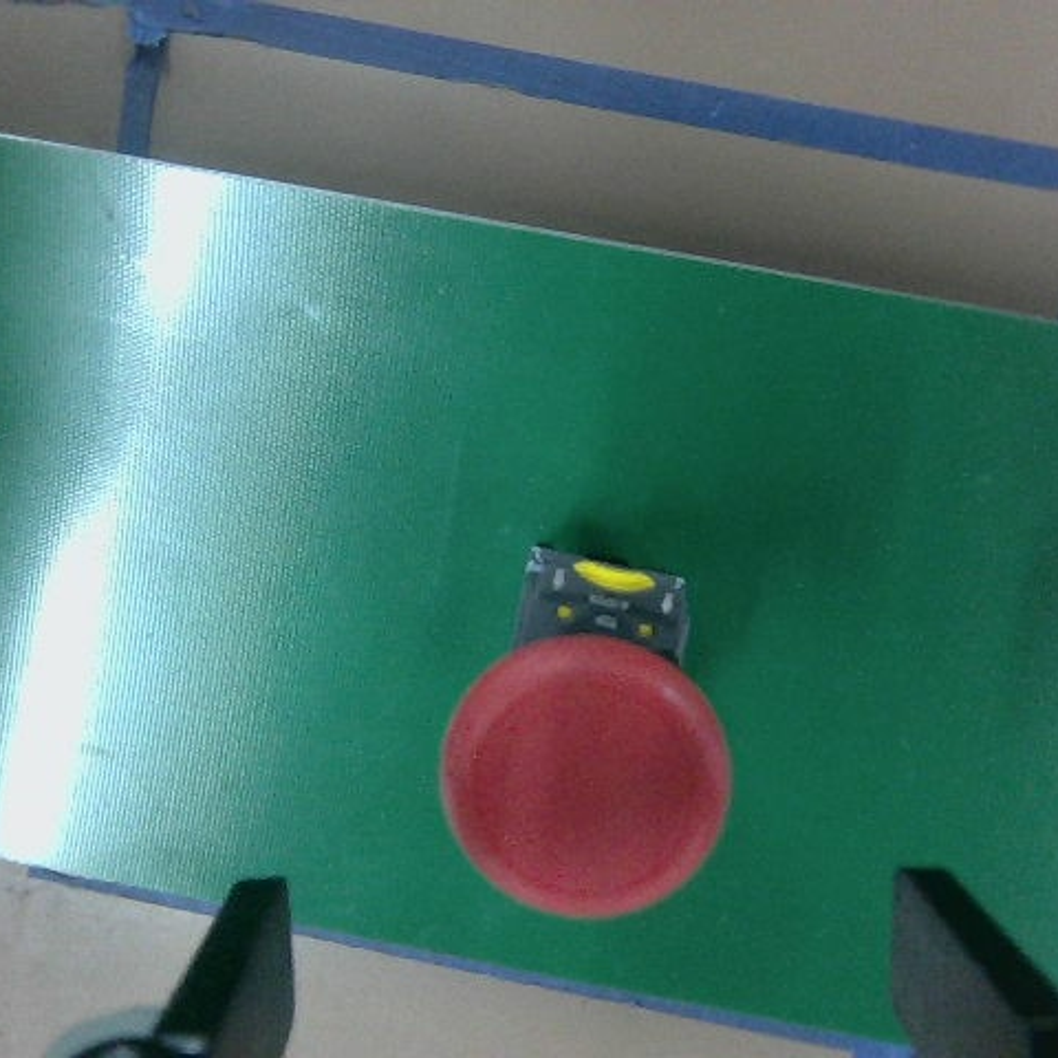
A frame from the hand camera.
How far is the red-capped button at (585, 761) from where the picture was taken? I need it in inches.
The red-capped button at (585, 761) is at a depth of 6.7 in.
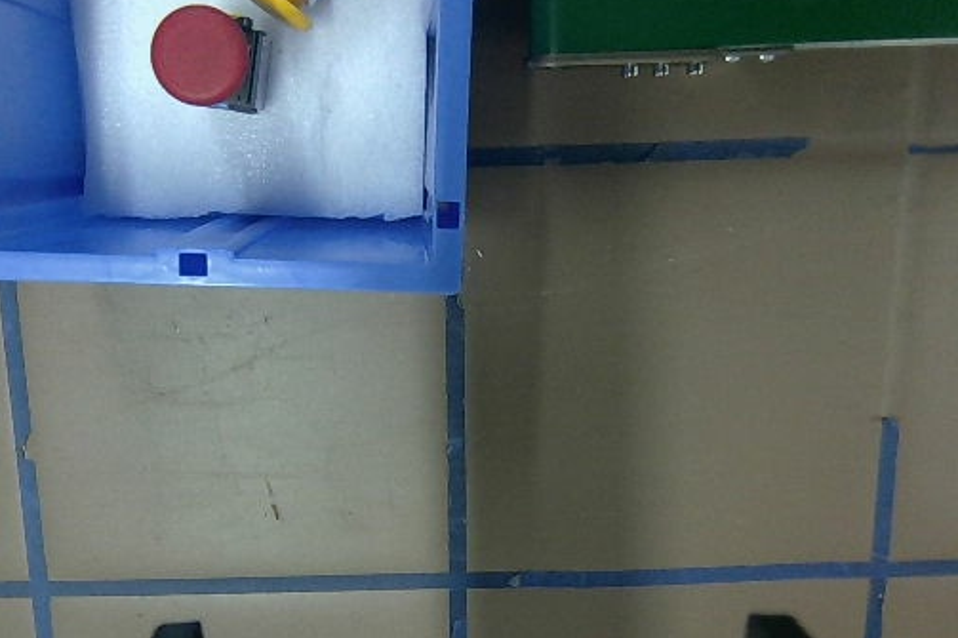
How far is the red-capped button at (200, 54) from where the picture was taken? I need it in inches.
The red-capped button at (200, 54) is at a depth of 13.5 in.
